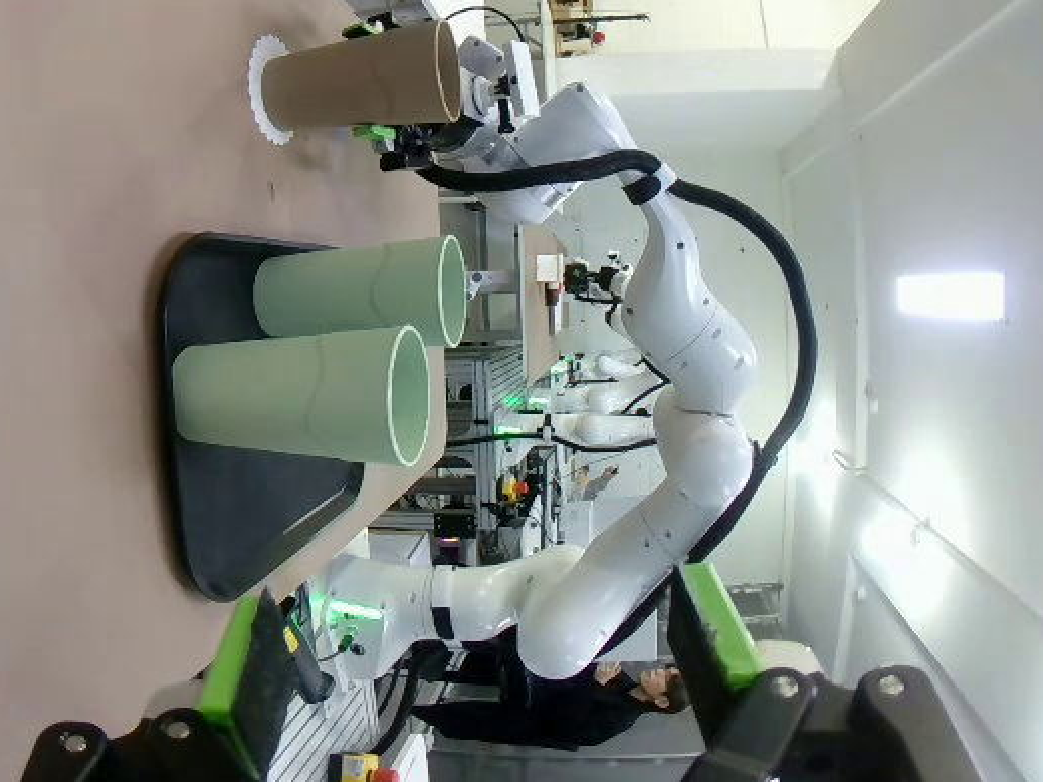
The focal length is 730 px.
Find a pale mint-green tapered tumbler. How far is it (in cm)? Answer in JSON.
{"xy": [342, 393], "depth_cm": 40.7}
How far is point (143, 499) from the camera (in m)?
0.414
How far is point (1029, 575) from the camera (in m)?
2.085
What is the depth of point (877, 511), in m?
3.579
